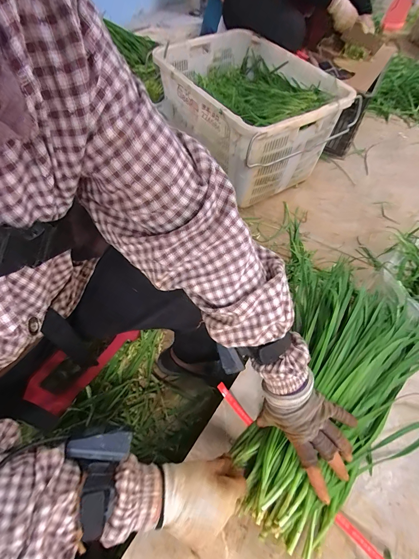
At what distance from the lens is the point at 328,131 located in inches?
37.70

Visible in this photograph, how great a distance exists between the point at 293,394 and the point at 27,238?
1.098 feet

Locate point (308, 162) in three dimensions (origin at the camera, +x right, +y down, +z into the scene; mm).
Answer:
(384, -451, 1048)

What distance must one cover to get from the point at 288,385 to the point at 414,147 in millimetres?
1543

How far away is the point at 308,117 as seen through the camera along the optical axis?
82.3cm

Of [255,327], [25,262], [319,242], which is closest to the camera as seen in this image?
[25,262]

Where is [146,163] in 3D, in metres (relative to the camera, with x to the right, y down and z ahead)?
(-0.051, -0.094, 0.219)

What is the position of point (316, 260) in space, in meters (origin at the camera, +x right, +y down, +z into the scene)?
(0.391, -0.068, 0.989)

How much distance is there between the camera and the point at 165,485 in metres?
0.31

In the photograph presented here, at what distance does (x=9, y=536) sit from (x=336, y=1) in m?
1.53

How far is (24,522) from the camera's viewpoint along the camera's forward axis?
0.23 m

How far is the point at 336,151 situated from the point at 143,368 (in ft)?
4.18

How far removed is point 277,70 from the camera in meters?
1.04

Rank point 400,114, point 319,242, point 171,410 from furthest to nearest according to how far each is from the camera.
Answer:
1. point 400,114
2. point 319,242
3. point 171,410

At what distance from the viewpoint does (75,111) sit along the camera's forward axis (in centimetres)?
17.8

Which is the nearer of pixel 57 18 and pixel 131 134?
pixel 57 18

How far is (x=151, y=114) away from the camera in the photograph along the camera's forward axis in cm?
21.4

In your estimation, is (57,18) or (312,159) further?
(312,159)

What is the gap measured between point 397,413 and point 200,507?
1.150 ft

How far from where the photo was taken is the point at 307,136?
0.91 metres

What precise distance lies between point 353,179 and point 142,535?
134.7 centimetres

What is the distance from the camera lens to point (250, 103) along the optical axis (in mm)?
993

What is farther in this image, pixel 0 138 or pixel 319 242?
pixel 319 242
